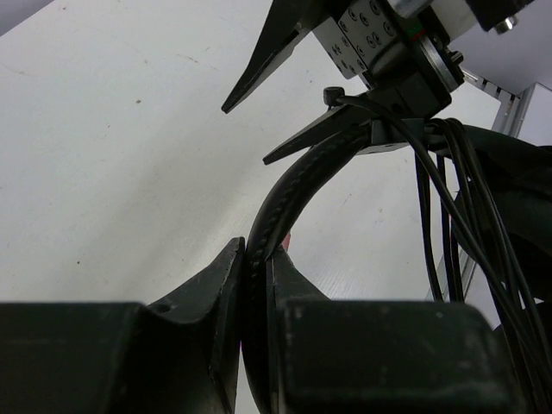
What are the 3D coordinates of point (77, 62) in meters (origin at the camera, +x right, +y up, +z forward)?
(-0.279, 0.214, 0.486)

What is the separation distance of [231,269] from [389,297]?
15.33 inches

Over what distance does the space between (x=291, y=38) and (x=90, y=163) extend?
1.174 ft

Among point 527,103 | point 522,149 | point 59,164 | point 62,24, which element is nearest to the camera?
point 522,149

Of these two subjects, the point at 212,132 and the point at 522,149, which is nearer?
the point at 522,149

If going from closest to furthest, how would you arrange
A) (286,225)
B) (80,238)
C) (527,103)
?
(286,225) < (80,238) < (527,103)

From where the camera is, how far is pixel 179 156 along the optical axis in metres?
0.461

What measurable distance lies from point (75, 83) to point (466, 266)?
607 millimetres

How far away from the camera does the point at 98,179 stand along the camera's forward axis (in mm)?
430

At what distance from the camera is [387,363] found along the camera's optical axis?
3.3cm

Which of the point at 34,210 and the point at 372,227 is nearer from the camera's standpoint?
the point at 34,210

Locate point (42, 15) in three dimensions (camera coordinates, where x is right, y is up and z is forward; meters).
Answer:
(-0.342, 0.294, 0.505)

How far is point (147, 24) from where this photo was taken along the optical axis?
20.98 inches

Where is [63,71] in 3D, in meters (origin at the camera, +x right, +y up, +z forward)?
(-0.294, 0.198, 0.477)

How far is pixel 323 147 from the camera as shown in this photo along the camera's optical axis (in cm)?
12.5

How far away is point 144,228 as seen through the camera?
0.419m

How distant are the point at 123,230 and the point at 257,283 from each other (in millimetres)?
345

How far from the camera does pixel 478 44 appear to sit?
61.3cm

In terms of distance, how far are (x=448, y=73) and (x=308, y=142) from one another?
0.276ft

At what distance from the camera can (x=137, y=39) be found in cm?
52.0

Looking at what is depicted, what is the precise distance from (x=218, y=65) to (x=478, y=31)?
466 millimetres

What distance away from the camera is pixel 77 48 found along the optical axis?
495 millimetres
